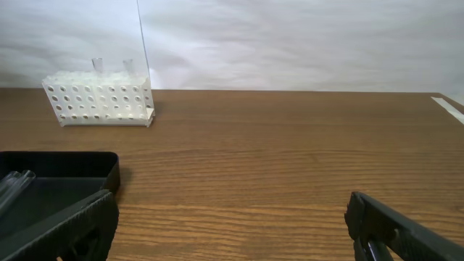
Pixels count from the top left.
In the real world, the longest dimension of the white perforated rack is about 19 cm.
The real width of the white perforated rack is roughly 10 cm.
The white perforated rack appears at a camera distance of 44 cm.
